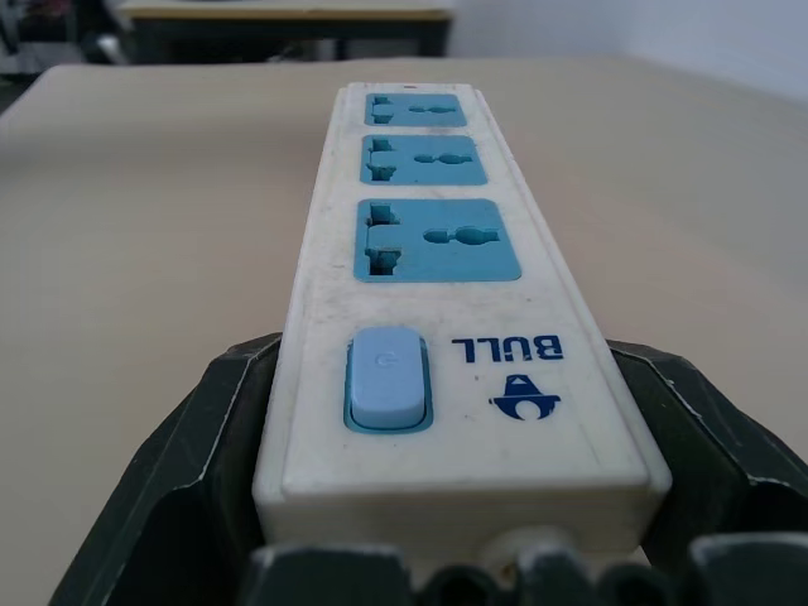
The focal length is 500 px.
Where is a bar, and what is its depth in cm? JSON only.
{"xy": [431, 277], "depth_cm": 9.1}
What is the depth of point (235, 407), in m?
0.067
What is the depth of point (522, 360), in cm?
7.4
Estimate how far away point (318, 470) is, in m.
0.061
